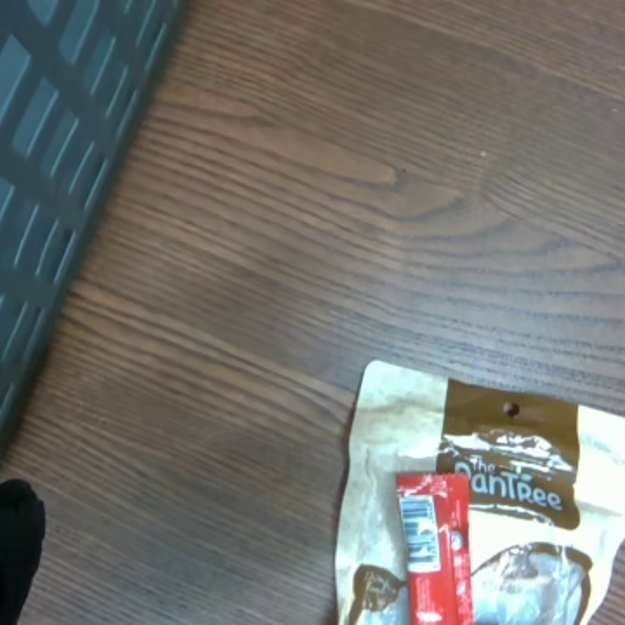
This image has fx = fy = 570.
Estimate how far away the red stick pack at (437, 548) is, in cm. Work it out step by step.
Real span ≈ 2.8 cm
Opposite edges: (406, 550), (467, 548)
Apparent span = √((467 - 406)² + (550 - 548)²) = 61 px
Distance = focal length × real span / apparent span = 570 × 2.8 / 61 = 26.2 cm
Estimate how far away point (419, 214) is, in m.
0.308
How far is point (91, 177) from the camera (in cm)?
26.4
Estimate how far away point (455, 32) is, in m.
0.323
